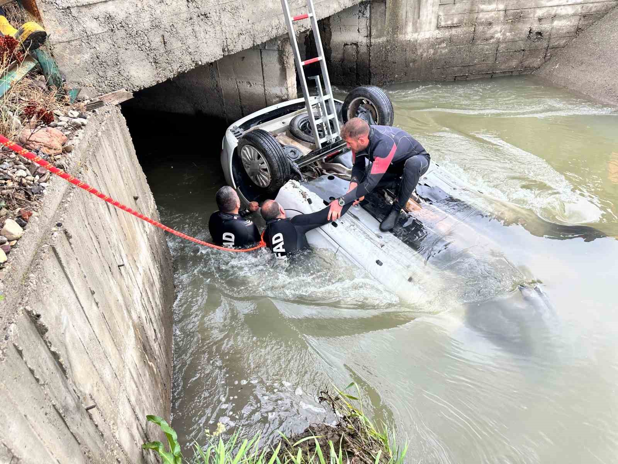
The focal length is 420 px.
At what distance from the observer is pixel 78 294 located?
2102mm

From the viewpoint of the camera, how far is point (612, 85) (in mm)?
8711

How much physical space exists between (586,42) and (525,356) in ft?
30.0

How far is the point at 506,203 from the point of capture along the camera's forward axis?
15.5 ft

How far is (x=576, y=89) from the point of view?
30.3ft

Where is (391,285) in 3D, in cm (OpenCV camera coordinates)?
(79, 51, 400)

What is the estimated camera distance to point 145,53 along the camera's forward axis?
4633mm

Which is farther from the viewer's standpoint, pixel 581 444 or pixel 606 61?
pixel 606 61

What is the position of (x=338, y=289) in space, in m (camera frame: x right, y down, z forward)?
(0.31, 0.60, 4.39)

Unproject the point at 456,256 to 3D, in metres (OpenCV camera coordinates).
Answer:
(1.39, 0.24, 3.95)

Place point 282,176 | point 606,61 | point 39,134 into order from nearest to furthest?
point 39,134, point 282,176, point 606,61

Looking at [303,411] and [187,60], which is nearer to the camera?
[303,411]

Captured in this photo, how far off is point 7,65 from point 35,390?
264 cm

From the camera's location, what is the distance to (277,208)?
4.47m

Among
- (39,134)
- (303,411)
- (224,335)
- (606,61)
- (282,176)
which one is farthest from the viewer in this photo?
(606,61)

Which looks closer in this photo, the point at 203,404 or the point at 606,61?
the point at 203,404

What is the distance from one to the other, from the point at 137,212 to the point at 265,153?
195 centimetres

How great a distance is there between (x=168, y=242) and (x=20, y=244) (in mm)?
3609

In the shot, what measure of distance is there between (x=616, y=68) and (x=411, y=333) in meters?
8.49

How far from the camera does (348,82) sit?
10.3m

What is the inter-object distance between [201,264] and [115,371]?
8.94ft

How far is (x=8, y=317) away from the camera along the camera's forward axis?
1.57 meters

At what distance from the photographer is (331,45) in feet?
32.7
